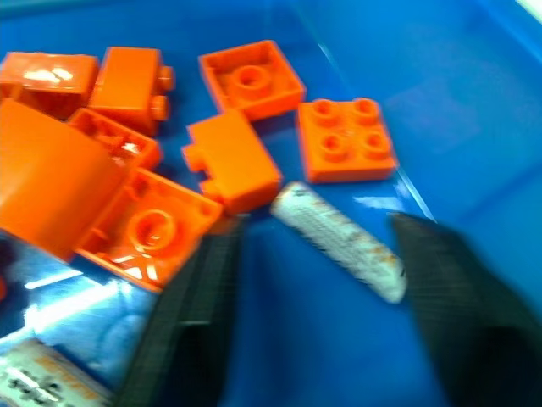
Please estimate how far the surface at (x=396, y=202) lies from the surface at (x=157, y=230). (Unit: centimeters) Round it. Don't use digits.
nine centimetres
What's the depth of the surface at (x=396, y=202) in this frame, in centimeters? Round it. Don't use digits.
twelve centimetres
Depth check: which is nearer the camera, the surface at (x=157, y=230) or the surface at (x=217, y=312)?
the surface at (x=217, y=312)
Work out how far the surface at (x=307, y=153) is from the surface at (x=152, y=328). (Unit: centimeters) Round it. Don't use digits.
eight centimetres
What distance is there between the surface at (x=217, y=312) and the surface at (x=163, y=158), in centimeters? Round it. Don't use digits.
eight centimetres
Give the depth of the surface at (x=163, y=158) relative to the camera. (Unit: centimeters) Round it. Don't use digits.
thirteen centimetres
